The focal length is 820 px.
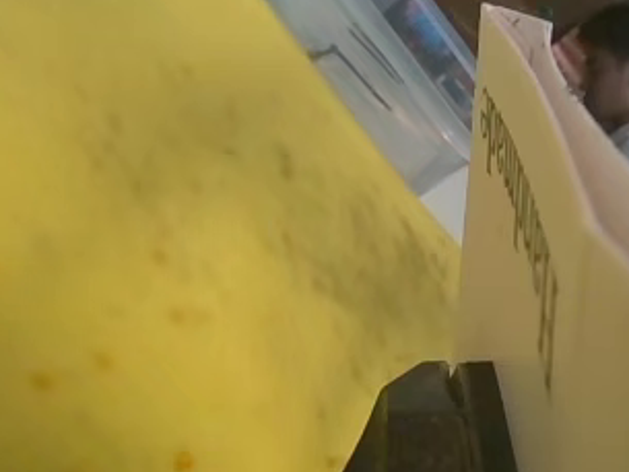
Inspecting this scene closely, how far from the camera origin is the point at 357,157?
406 mm

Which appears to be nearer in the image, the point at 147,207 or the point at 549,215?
the point at 549,215

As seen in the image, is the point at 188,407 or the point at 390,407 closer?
the point at 390,407

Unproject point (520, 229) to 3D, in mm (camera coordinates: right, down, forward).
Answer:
(18, -1, 70)

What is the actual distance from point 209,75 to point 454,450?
0.287 m

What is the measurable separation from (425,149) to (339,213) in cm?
11.6

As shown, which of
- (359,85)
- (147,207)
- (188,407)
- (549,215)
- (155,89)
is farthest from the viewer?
(359,85)

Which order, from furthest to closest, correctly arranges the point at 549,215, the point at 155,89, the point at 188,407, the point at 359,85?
the point at 359,85, the point at 155,89, the point at 188,407, the point at 549,215

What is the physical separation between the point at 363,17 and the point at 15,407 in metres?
0.321

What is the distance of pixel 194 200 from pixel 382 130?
0.201 meters

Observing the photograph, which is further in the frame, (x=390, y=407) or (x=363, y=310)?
(x=363, y=310)

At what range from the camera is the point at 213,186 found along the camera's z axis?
28.6cm

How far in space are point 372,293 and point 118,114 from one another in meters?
0.120

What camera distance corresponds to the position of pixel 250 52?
0.383 meters

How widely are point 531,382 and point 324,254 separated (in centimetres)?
25.7

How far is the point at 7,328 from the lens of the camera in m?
0.183

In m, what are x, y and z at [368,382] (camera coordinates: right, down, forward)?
(0.019, 0.052, 0.285)

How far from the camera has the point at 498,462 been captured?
64 millimetres

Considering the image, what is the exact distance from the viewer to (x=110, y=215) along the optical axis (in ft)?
0.771

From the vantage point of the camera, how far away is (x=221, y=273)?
25.8 cm

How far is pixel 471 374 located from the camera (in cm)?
7.7

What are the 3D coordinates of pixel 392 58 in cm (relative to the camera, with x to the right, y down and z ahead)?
(4.3, -9.3, 44.1)

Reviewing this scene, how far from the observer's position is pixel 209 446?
206mm
